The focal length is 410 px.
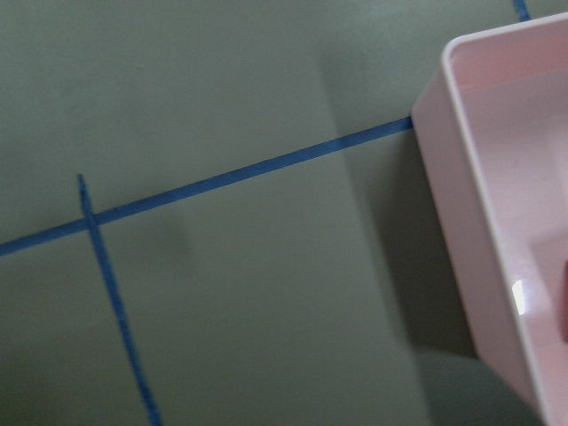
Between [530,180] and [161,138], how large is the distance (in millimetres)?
309

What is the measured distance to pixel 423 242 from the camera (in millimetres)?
341

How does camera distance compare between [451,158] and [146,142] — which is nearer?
[451,158]

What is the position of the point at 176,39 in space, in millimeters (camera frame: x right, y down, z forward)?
(-91, -149, 348)

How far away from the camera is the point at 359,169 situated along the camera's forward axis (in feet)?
1.127

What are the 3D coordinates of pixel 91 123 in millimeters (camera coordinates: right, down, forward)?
(-162, -77, 347)

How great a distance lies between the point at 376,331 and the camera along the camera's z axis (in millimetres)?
341

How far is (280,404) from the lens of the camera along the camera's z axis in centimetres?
34.0

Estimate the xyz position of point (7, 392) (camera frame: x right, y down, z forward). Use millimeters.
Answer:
(-231, 148, 342)

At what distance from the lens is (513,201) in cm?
34.0

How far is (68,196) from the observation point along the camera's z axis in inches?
13.61

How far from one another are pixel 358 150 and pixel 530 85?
0.499 ft

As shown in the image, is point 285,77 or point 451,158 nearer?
point 451,158

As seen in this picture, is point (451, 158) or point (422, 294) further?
point (422, 294)

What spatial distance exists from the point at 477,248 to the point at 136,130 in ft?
0.913

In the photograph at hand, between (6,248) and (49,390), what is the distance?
4.90 inches

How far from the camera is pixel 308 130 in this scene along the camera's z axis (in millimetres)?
345

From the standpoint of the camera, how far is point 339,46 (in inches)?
13.66

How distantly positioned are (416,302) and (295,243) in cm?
11.1

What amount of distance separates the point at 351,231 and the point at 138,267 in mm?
179

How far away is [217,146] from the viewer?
1.134 feet
